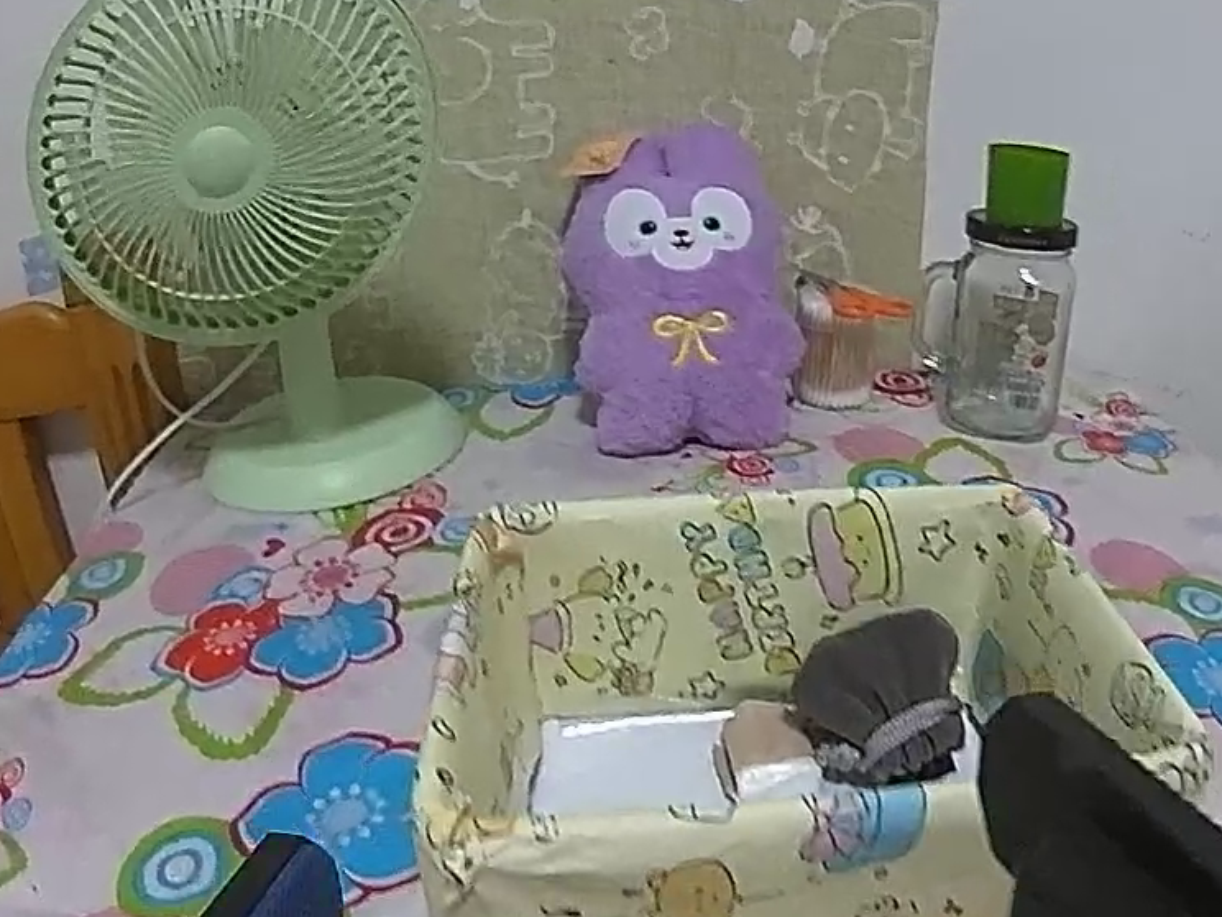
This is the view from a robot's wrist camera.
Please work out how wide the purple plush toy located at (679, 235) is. The real width of the purple plush toy located at (679, 235) is roughly 121 millimeters.
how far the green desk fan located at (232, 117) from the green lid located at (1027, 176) The actual distance between the green desk fan located at (232, 117) and the green lid located at (1027, 176) is close to 442 millimeters.
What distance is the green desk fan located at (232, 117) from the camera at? In this image, the depth of the green desk fan located at (232, 117) is roughly 393 millimeters.
